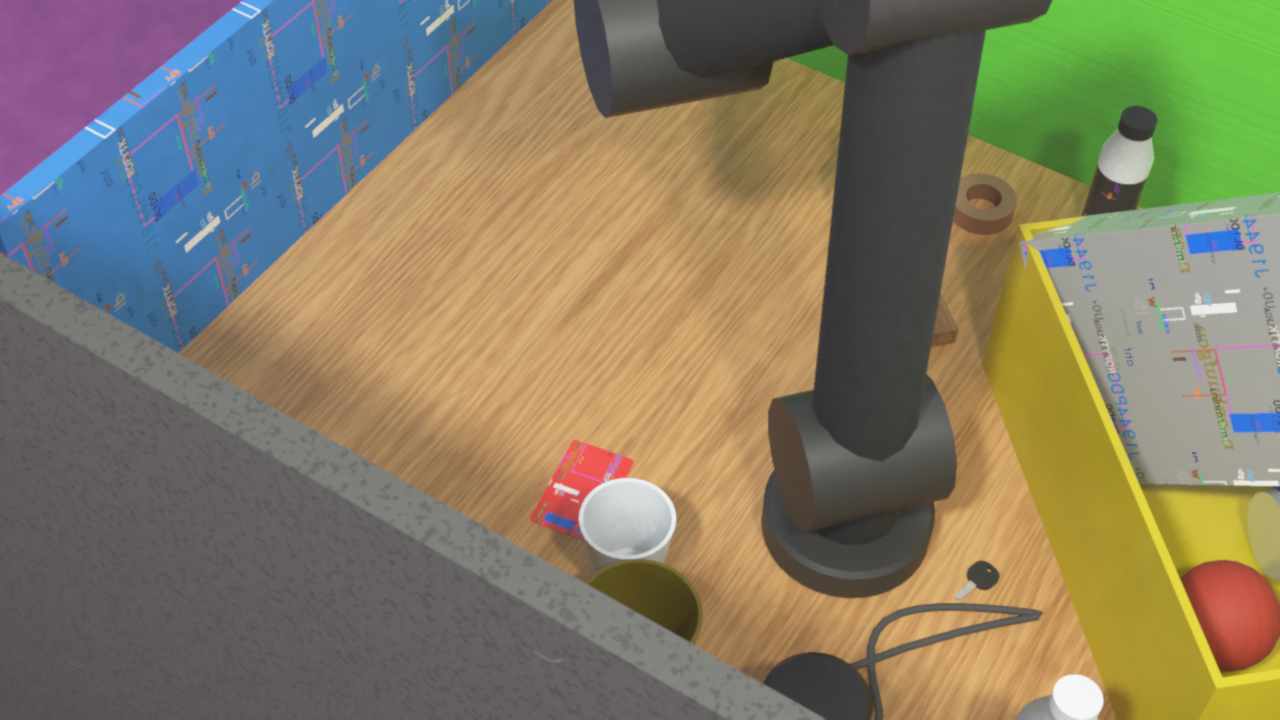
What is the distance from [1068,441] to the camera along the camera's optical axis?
1256 mm

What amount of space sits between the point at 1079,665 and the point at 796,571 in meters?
0.218

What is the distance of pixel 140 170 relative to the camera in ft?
4.219

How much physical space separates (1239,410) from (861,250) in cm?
34.6

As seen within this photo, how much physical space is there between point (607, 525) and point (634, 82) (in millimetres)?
362

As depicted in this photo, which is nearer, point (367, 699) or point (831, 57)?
point (367, 699)

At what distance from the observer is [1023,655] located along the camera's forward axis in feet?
4.136

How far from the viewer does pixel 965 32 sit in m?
0.936

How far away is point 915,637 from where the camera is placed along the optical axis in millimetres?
1269

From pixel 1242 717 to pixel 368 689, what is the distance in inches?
23.10

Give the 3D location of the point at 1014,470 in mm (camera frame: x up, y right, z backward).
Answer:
(-89, 300, -1367)

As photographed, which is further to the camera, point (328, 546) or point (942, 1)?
point (942, 1)

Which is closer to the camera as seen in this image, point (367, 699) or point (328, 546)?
point (328, 546)

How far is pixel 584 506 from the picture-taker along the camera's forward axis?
1245 millimetres

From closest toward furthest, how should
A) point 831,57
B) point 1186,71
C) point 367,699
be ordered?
point 367,699 < point 1186,71 < point 831,57

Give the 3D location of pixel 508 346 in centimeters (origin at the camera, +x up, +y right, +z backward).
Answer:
(1.1, -11.1, -144.2)

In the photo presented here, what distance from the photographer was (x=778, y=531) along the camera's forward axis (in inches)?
50.61

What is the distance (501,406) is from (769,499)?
0.244 meters

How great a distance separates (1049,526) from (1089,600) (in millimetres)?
83

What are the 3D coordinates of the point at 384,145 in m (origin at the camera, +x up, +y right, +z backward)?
(0.198, -0.236, -1.572)

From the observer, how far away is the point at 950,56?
3.096 ft

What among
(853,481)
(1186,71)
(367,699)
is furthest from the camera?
(1186,71)

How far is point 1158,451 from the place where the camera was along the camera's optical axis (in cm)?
127.7
